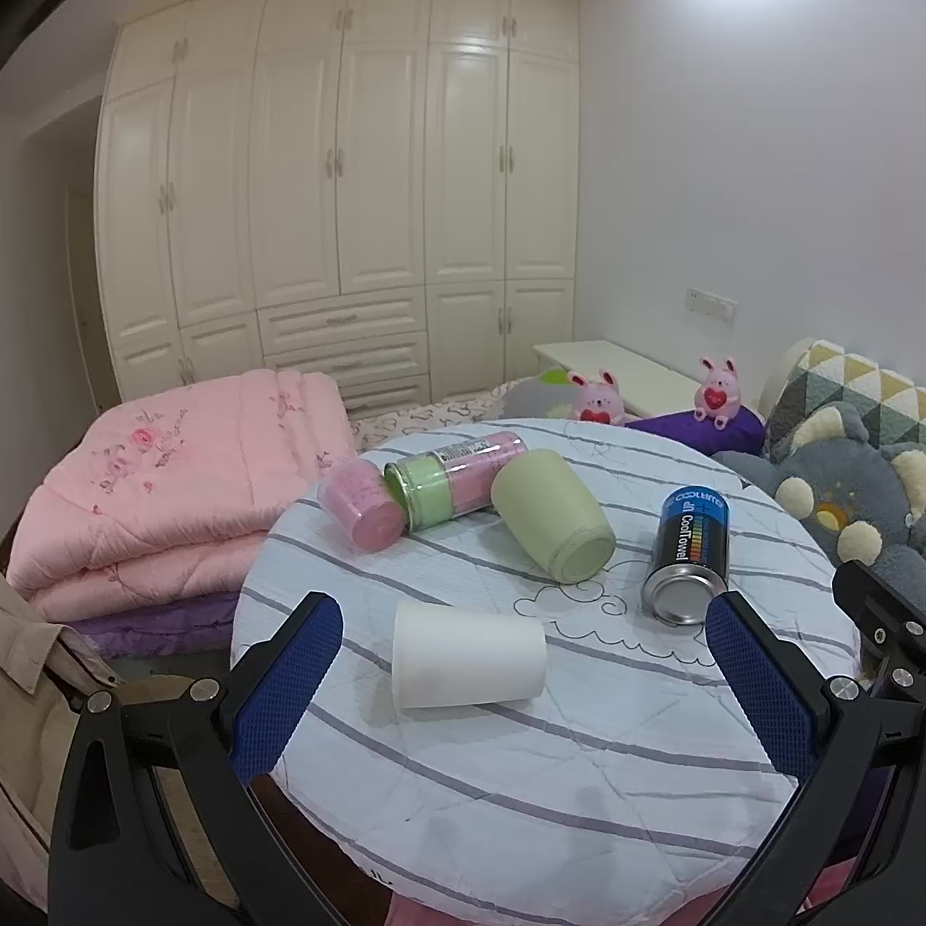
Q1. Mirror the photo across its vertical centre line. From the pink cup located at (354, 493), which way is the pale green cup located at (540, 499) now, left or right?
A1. left

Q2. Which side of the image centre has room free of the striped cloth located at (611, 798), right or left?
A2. left

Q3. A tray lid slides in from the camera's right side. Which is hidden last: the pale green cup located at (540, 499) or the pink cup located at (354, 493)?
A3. the pink cup

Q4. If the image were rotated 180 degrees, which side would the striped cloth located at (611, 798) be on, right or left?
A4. left

